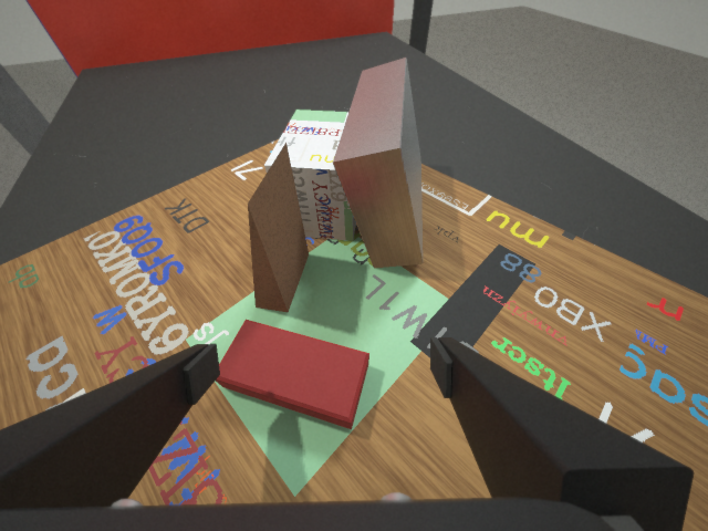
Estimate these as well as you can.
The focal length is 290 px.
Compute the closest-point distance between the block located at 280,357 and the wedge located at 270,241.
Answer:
1.6 cm
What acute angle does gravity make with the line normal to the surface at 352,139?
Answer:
16 deg
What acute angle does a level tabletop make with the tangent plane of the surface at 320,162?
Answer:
0 deg
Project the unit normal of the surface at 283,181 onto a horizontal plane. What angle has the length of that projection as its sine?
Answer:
90 deg
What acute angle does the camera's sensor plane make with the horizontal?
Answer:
39 deg
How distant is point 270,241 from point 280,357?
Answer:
5.4 cm
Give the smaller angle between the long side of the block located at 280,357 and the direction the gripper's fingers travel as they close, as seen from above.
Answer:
17 deg
